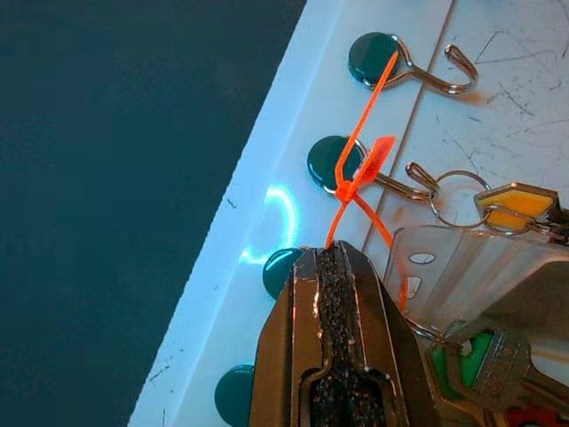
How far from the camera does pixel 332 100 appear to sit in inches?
4.76

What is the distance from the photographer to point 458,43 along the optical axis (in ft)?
0.399

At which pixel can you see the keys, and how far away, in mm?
[484, 355], 87 mm

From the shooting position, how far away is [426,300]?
103 millimetres

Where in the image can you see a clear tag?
[461, 267]

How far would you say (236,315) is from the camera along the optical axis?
113 millimetres

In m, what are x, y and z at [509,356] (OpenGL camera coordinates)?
(0.053, -0.034, -0.085)

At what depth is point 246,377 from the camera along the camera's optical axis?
10.3cm

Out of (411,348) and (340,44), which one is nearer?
(411,348)

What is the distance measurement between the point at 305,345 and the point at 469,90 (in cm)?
10.1

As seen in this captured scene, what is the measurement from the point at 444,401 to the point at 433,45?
0.356ft

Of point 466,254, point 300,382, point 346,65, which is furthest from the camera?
point 346,65

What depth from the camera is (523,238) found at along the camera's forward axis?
0.306ft

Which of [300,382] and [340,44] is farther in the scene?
[340,44]

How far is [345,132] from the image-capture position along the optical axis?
0.388ft

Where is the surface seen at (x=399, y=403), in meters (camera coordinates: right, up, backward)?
(0.019, -0.032, -0.060)

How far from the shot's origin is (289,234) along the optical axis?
115 mm

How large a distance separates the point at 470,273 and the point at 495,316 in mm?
12

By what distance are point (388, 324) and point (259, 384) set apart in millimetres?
28

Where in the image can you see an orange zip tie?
(361, 170)
